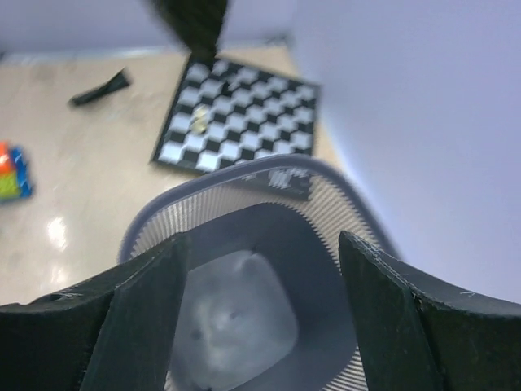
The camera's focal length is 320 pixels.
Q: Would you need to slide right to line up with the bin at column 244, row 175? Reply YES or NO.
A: NO
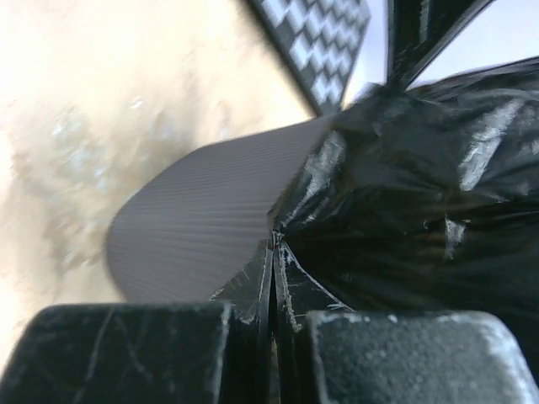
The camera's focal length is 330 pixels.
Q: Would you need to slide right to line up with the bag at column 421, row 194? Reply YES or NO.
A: YES
